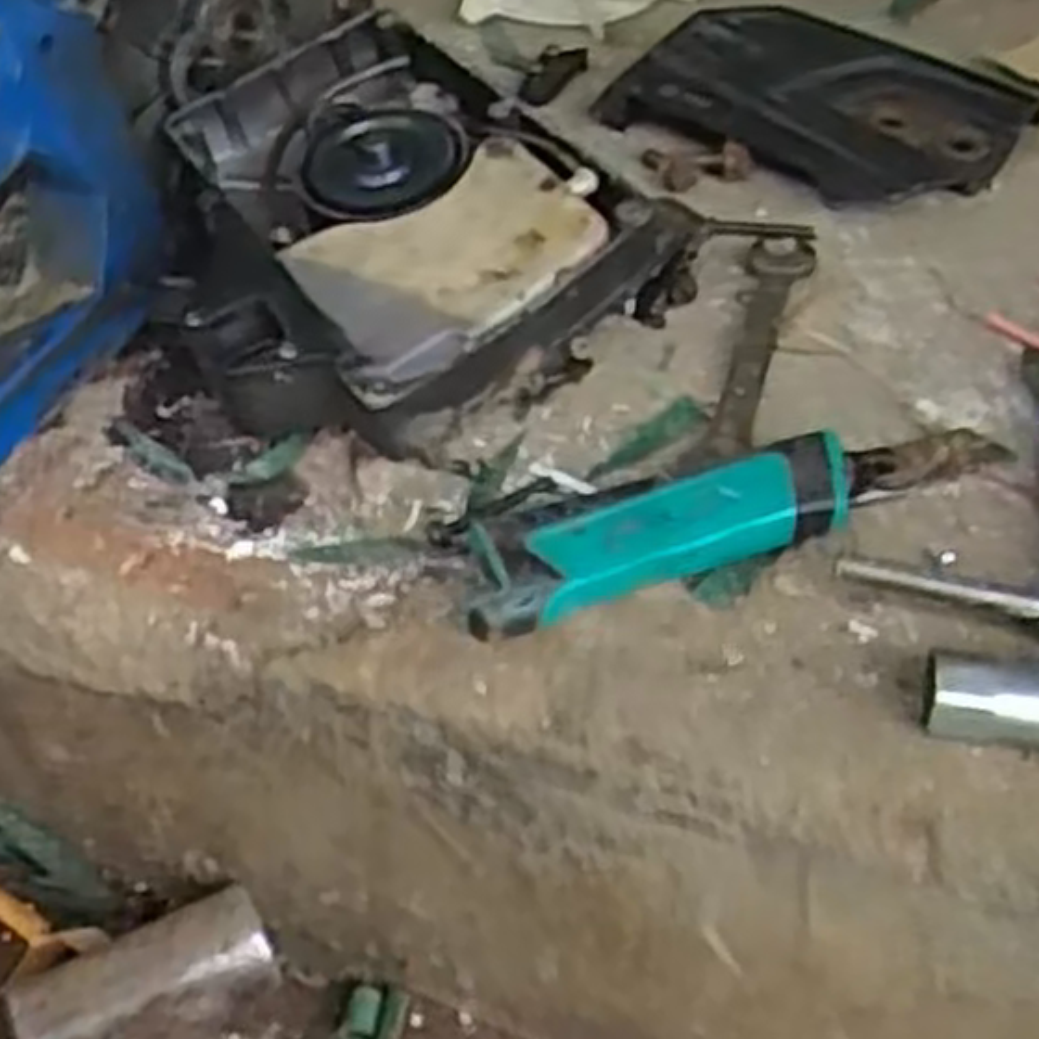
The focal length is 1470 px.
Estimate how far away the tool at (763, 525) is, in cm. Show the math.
Edge pixels: (467, 611), (1001, 445)
Actual span across the line of sight ~ 17.2 cm
Apparent span = sqrt((1001 - 467)**2 + (611 - 445)**2) = 559 px
Depth = focal length * actual span / apparent span = 1470 * 17.2 / 559 = 45.2 cm
